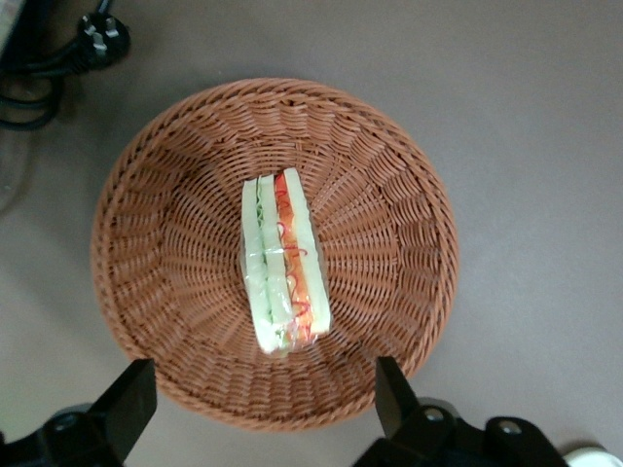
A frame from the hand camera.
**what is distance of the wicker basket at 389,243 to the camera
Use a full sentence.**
In this image, the depth of the wicker basket at 389,243 is roughly 337mm.

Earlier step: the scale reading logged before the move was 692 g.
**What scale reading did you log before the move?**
692 g

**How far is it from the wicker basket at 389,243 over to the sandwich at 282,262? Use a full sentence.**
Measured in 3D, the distance from the wicker basket at 389,243 to the sandwich at 282,262 is 121mm.

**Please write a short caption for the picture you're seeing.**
A wrapped sandwich rests in a round woven basket, seen from above by a robot gripper.

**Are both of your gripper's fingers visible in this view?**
Yes, both black fingers can be seen along the bottom edge.

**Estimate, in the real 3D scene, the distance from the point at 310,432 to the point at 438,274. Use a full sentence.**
The distance of the point at 310,432 from the point at 438,274 is about 221mm.

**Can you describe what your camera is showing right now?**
I'm looking down at a round, brown woven basket on a plain grey surface, with a wrapped sandwich lying inside it. My two black gripper fingers show at the bottom of the view. A black cable and plug are in the top left corner, and part of a white object is at the bottom right.

